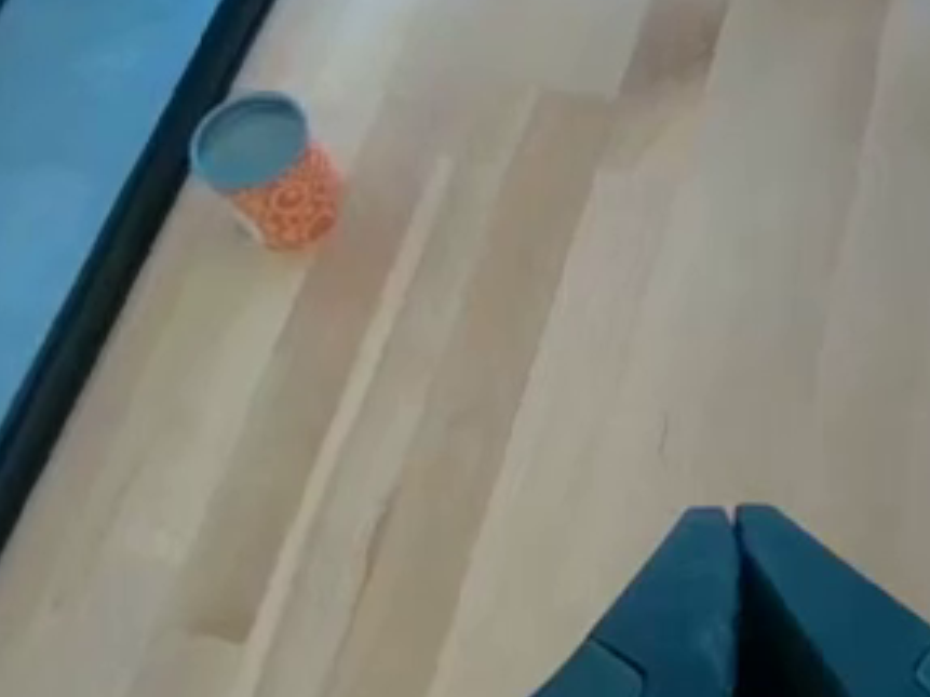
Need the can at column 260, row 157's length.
0.084 m
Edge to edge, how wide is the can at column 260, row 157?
0.056 m
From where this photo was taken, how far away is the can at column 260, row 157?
0.548 m
